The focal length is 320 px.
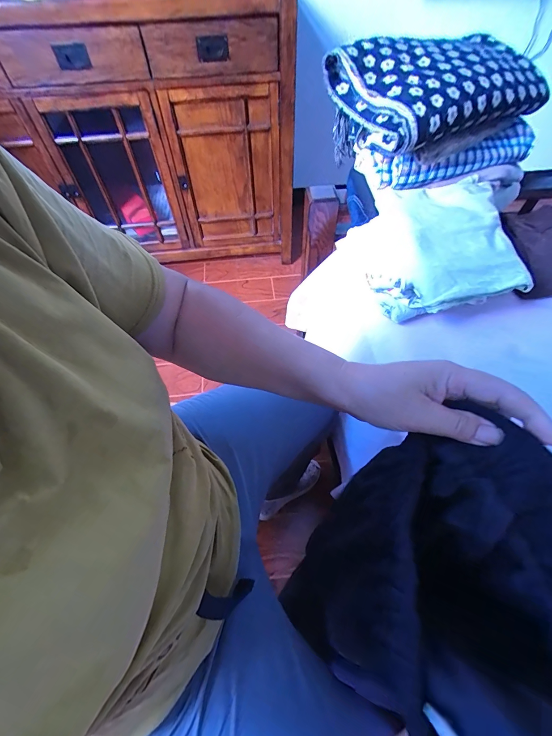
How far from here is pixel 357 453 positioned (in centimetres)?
63.4

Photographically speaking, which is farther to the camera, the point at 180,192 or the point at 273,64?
the point at 180,192

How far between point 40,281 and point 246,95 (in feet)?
4.07

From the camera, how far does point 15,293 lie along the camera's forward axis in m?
0.17

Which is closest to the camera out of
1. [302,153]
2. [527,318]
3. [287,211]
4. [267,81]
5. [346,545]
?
[346,545]

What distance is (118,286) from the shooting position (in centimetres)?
24.8

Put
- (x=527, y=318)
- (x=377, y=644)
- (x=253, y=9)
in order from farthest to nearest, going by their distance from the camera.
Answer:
(x=253, y=9), (x=527, y=318), (x=377, y=644)

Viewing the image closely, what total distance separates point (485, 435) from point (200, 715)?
0.41m

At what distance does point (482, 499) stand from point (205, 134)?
134.5cm

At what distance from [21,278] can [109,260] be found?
0.07 meters

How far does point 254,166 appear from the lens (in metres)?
1.24

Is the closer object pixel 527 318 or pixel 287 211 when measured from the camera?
pixel 527 318

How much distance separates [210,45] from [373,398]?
1249mm

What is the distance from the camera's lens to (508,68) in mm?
511

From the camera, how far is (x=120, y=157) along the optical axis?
1167 mm

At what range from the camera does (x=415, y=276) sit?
49.1cm

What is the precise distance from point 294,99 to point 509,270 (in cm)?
98.3

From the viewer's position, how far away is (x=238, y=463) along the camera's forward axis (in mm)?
487

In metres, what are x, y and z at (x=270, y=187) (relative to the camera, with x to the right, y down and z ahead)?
(-0.022, -0.712, 1.304)

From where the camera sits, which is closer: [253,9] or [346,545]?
[346,545]

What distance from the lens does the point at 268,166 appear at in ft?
4.09

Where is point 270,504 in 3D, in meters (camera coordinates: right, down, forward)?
(-0.015, 0.369, 0.851)

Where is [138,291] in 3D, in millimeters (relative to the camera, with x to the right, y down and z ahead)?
(-114, -62, 270)
